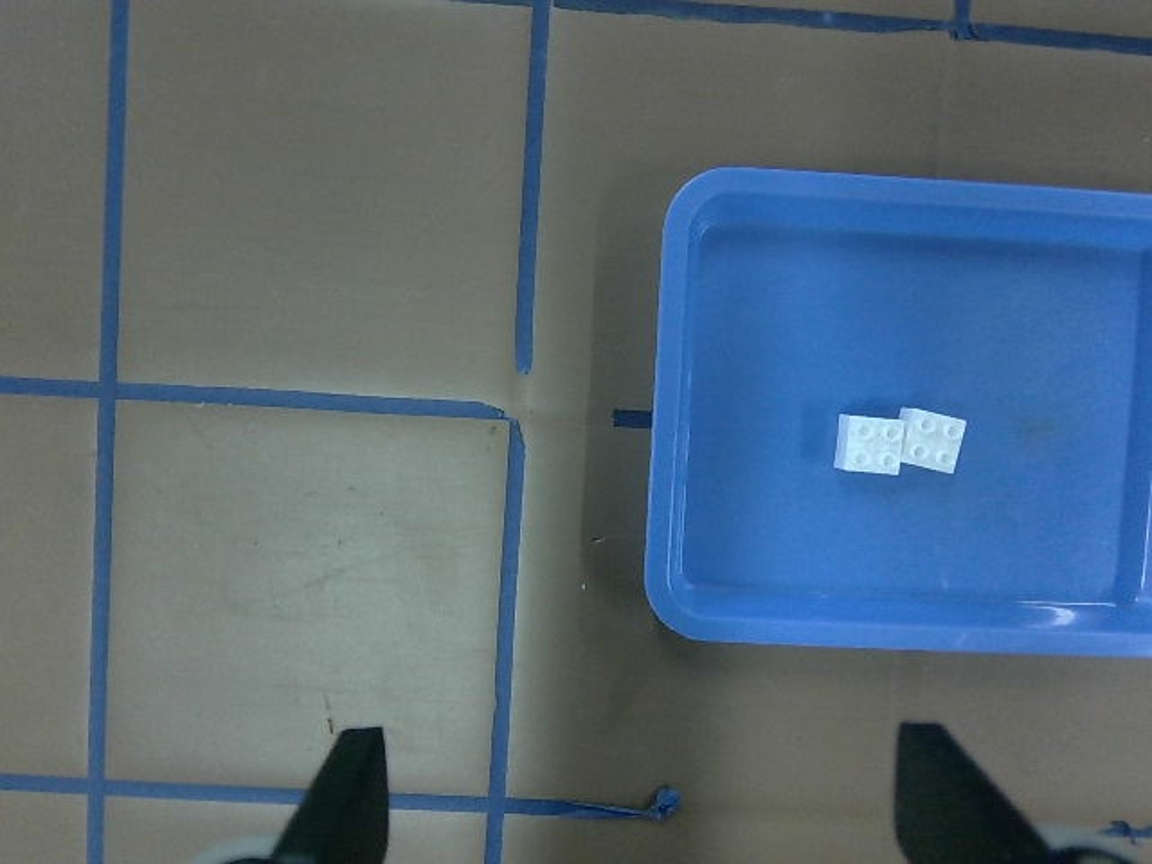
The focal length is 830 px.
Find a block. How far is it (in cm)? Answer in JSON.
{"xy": [870, 441], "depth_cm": 48.2}
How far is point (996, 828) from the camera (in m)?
0.11
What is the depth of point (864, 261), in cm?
49.5
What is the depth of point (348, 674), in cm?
50.5
